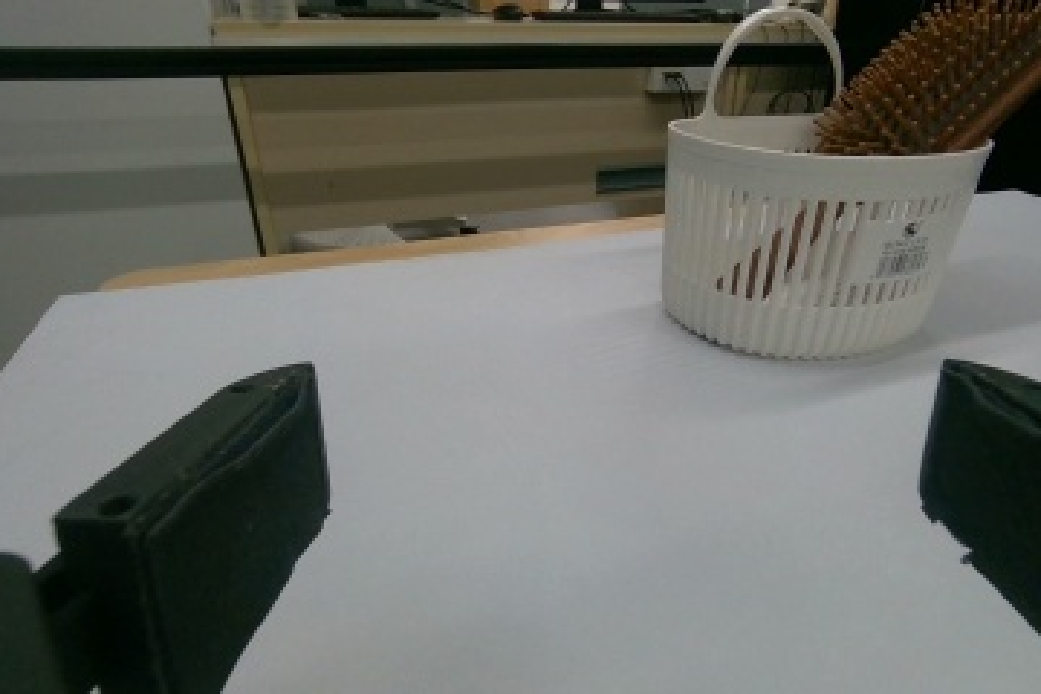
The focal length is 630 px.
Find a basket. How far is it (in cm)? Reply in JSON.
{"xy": [811, 261], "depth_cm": 28.3}
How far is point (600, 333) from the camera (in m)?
0.338
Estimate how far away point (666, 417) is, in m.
0.269
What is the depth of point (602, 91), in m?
1.503
